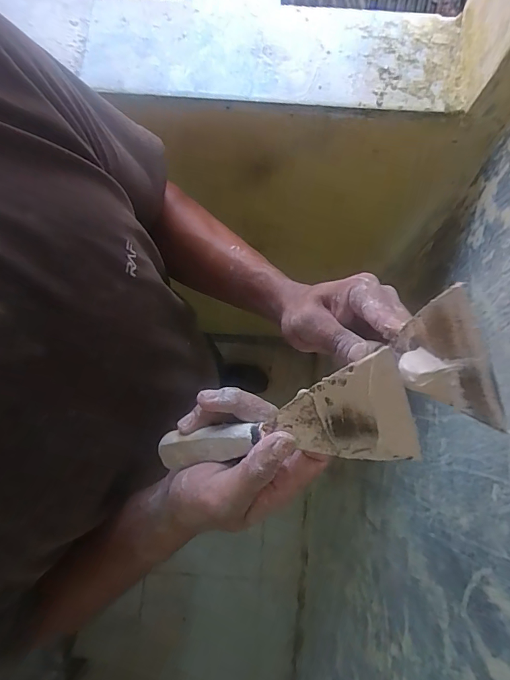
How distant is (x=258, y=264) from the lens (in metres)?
0.377

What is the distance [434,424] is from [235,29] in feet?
1.745

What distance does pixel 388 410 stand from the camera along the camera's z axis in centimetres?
23.2

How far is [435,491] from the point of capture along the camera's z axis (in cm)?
50.7

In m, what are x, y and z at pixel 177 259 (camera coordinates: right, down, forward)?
(-0.082, -0.086, 0.426)

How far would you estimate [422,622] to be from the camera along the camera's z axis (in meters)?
0.502

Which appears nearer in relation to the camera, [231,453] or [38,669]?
[231,453]

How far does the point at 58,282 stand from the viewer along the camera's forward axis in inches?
9.18

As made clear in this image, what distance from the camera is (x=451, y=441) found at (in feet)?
1.583

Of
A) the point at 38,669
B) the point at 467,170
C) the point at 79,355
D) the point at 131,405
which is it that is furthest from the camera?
the point at 38,669

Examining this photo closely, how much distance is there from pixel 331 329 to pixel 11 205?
0.694 feet

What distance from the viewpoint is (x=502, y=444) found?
0.384m

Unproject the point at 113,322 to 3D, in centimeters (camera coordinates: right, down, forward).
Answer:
(-9.7, -1.2, 27.5)

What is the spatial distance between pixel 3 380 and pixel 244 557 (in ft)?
4.762

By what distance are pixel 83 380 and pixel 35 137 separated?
146mm

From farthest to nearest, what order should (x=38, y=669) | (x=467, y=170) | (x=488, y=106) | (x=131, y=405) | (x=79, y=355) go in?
(x=38, y=669), (x=467, y=170), (x=488, y=106), (x=131, y=405), (x=79, y=355)

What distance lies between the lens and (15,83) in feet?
0.735

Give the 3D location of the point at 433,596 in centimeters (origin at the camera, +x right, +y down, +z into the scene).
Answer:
(21.7, 31.1, 48.7)

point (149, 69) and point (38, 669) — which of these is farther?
point (38, 669)

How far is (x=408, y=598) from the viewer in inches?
21.59

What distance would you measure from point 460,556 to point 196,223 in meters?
0.455

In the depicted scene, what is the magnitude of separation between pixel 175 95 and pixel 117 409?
1.112 ft

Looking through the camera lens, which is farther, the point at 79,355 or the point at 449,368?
the point at 79,355
